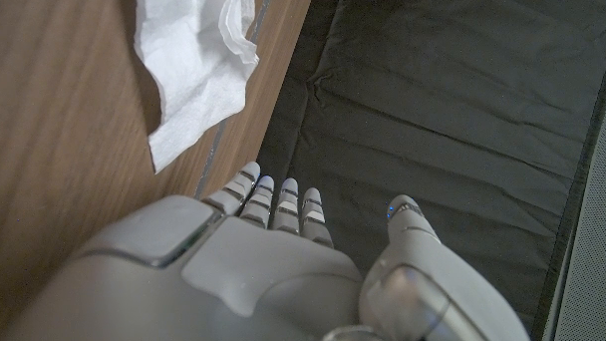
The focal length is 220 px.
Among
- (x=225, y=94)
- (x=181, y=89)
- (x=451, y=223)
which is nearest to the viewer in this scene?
(x=181, y=89)

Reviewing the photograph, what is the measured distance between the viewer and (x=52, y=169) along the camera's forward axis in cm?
11.2

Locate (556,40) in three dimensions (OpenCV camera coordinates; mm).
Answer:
(688, -325, 606)

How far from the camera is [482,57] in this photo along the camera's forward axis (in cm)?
59.8

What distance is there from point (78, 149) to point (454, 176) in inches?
27.31

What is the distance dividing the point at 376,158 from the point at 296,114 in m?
0.231

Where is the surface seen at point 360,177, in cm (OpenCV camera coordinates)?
(14.8, 1.9, 56.9)

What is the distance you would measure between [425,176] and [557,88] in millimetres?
432

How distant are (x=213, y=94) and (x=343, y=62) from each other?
0.439 meters

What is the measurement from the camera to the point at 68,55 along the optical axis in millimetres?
106

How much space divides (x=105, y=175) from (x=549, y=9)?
39.66 inches

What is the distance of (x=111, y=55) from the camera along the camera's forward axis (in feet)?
0.412

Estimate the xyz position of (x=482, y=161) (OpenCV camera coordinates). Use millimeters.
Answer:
(478, -22, 583)

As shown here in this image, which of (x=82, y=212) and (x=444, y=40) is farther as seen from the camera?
(x=444, y=40)

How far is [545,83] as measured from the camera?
23.60 inches

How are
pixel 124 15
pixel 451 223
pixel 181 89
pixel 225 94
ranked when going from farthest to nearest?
pixel 451 223, pixel 225 94, pixel 181 89, pixel 124 15

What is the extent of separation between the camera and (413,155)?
577mm

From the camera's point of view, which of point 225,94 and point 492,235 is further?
point 492,235

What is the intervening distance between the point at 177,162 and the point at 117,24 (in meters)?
0.117

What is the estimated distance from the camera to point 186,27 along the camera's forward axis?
17.1cm

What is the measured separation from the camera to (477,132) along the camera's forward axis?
1.925 ft

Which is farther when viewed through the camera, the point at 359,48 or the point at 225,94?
the point at 359,48

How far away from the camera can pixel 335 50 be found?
0.588m
